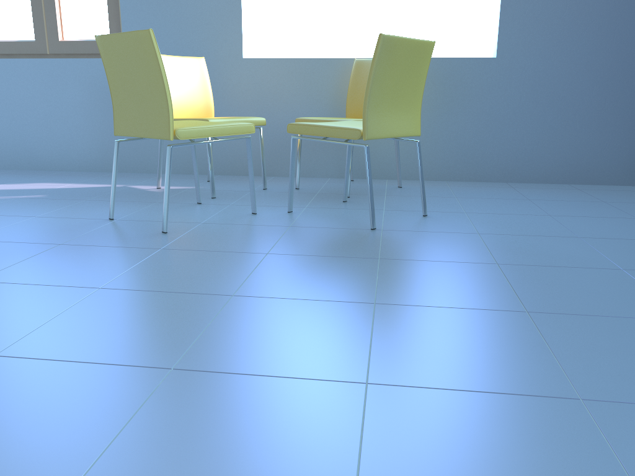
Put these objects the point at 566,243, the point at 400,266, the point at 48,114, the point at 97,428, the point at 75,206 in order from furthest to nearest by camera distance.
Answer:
the point at 48,114, the point at 75,206, the point at 566,243, the point at 400,266, the point at 97,428

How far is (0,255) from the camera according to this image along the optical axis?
5.60ft

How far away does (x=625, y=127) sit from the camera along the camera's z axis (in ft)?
10.2

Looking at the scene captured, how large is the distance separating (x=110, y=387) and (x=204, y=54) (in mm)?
2786

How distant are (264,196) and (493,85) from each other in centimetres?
149

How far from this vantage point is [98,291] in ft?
4.57

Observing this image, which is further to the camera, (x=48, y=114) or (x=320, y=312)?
(x=48, y=114)

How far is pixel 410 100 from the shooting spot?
2143 mm

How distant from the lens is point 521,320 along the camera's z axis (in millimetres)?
1231

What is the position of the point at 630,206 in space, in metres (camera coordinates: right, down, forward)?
(1.46, -0.15, 2.56)

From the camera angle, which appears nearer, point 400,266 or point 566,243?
point 400,266

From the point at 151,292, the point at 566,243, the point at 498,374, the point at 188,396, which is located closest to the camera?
the point at 188,396

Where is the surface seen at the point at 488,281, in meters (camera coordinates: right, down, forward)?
(0.47, 0.12, 1.49)

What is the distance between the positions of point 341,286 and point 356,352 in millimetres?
388

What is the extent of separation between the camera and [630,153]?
3.15 m

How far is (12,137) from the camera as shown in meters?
3.64

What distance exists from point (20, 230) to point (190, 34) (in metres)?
1.80

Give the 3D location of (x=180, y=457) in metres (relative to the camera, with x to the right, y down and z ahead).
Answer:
(-0.19, 0.30, 0.75)

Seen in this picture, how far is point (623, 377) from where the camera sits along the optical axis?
979mm

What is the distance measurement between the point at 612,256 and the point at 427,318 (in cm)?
86

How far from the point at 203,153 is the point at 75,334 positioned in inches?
97.2

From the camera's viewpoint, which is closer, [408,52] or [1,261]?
[1,261]

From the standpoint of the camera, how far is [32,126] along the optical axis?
360cm
